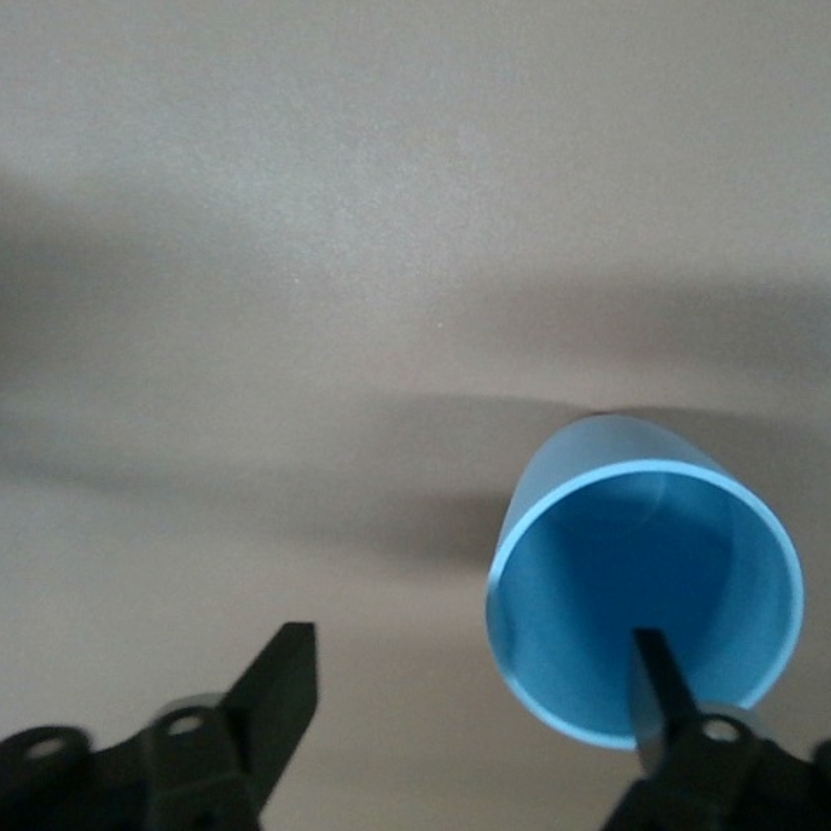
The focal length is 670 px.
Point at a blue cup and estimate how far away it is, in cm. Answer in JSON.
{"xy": [631, 532], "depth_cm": 26.7}
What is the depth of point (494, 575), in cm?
16.0
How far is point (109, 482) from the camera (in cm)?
27.0
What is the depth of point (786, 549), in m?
0.164
